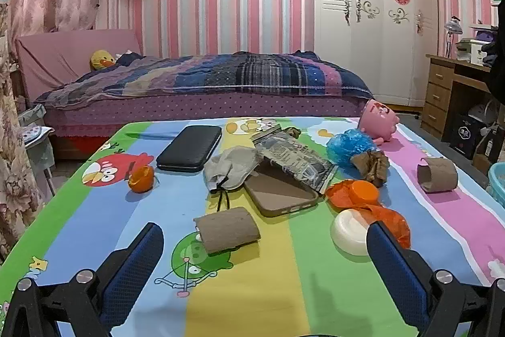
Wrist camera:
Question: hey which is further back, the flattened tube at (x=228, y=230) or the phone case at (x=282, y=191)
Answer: The phone case

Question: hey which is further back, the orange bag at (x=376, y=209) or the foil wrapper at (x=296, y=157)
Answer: The foil wrapper

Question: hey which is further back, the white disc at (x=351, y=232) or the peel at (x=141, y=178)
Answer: The peel

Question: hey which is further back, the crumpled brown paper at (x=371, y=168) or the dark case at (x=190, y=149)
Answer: The dark case

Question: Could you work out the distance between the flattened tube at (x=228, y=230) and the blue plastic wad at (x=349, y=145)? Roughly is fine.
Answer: 23 cm

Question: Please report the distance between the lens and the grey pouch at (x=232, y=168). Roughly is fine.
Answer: 34 cm

